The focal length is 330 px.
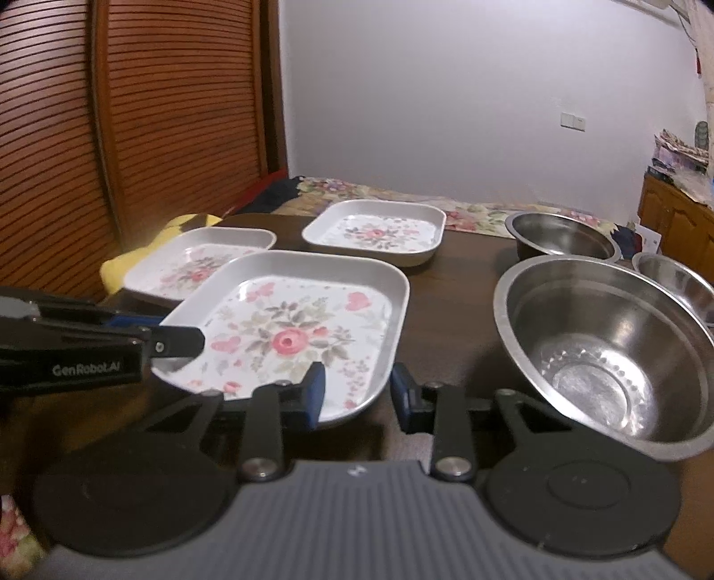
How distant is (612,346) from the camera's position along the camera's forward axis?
0.193m

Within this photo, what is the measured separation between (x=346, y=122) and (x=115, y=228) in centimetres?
167.3

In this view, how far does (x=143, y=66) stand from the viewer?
0.567m

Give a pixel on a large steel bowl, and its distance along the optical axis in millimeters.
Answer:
(607,348), 194 millimeters

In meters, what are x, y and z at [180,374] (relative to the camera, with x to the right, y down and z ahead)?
(-0.098, 0.044, 0.156)

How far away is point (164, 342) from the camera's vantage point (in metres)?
0.155

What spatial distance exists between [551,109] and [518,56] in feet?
1.209

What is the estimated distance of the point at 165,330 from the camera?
0.514 ft

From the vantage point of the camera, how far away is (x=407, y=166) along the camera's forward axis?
1984 millimetres

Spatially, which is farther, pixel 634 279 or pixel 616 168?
pixel 616 168

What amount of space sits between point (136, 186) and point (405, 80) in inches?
65.01

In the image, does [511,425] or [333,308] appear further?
[333,308]

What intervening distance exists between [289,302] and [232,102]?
108.3 cm

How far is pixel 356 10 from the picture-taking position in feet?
4.864

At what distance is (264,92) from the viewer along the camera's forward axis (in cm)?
107.1

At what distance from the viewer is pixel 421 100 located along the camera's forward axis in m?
1.719

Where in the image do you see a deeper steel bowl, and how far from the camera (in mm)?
(562, 237), 320 mm

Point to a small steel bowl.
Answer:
(674, 277)

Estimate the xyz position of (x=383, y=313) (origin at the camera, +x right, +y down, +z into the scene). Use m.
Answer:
(0.013, 0.011, 0.194)

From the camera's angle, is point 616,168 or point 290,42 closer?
point 616,168
